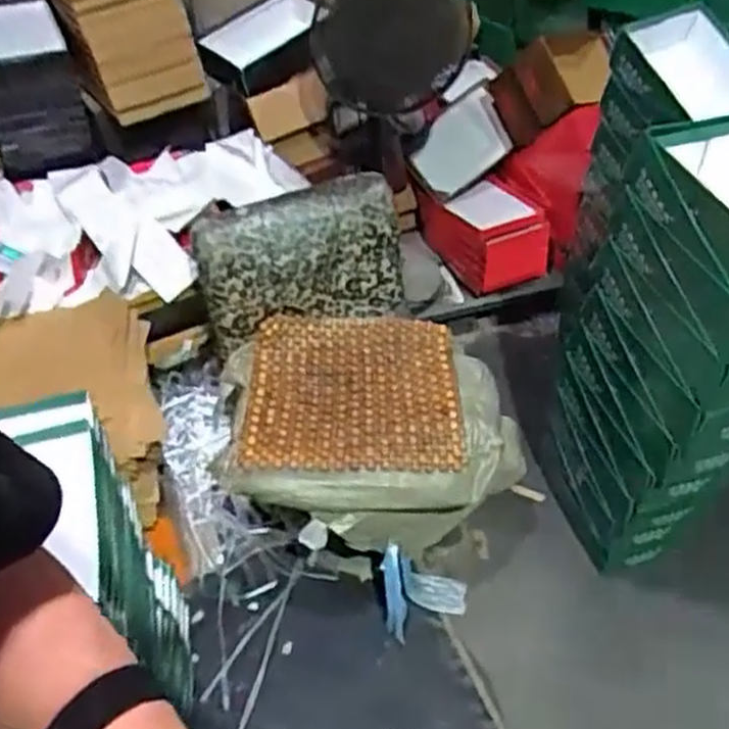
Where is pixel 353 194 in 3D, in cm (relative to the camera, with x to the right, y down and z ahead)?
(-2.2, -35.4, 164.7)

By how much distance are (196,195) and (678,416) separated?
1.202 meters

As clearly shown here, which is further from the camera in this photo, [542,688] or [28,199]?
[28,199]

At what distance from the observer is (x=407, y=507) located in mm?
1524

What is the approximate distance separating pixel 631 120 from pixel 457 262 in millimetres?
784

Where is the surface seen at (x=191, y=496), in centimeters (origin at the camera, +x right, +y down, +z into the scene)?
(-41.3, 31.4, 196.8)

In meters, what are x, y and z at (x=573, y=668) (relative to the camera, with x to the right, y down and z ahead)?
(0.404, 0.584, 1.559)

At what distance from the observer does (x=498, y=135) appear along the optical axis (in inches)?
90.31

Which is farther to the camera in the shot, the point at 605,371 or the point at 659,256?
the point at 605,371

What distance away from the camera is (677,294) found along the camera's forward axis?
1.246 m

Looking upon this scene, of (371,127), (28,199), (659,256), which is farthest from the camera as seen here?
(371,127)

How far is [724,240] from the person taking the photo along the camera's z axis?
1101 mm

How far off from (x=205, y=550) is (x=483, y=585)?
0.641 metres

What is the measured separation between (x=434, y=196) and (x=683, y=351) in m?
1.258

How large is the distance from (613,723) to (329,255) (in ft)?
3.454

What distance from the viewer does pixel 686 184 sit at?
3.771 ft

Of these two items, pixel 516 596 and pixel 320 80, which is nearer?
pixel 516 596

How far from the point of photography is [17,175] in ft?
6.446

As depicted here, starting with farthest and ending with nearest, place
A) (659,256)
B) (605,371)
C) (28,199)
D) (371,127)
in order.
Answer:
(371,127)
(28,199)
(605,371)
(659,256)

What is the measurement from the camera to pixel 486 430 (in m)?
1.577

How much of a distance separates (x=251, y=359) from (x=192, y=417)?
15.94 inches

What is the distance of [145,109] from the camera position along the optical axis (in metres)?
1.847

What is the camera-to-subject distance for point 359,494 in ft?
4.834
